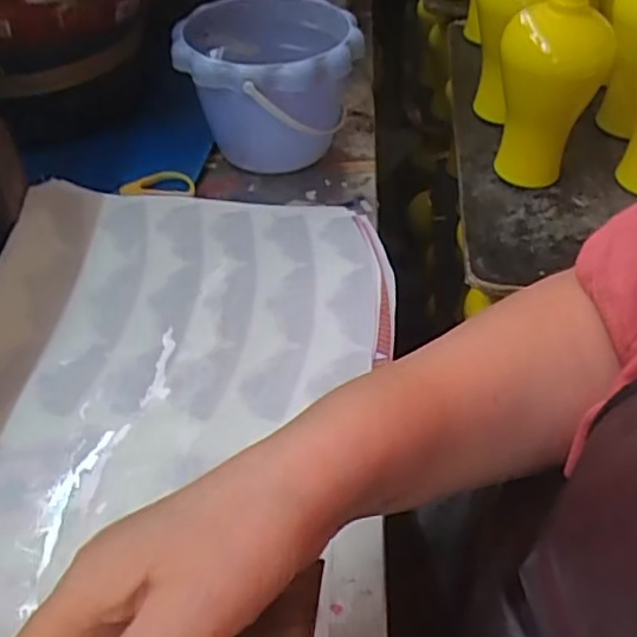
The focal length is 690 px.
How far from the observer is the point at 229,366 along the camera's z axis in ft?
1.489

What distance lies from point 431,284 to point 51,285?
69.1cm

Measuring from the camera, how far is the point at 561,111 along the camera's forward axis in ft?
2.121

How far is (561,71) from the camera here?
620 mm

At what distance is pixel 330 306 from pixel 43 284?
0.671 feet

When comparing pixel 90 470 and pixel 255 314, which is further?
pixel 255 314

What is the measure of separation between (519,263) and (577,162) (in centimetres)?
25.8

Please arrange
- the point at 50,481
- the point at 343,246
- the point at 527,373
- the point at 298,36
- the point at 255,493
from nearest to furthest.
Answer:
1. the point at 255,493
2. the point at 527,373
3. the point at 50,481
4. the point at 343,246
5. the point at 298,36

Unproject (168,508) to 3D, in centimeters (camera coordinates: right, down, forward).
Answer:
(-5.2, 6.6, 24.1)

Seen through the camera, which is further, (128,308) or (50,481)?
(128,308)

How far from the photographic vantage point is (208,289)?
0.512 m

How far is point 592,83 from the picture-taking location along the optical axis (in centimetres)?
64.2

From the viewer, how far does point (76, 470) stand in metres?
0.402

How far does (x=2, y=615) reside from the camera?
1.119 ft

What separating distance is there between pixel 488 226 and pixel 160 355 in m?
0.373

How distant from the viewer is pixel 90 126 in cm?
65.0

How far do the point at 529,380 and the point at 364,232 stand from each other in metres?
0.276

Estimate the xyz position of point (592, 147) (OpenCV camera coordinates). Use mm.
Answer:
(335, -209, 830)

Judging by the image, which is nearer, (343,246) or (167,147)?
(343,246)

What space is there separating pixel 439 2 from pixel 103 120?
30.06 inches

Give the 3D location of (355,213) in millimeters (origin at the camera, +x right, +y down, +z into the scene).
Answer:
(31, -88, 575)

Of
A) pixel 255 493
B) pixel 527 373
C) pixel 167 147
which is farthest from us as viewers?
pixel 167 147

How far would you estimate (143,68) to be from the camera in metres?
0.626
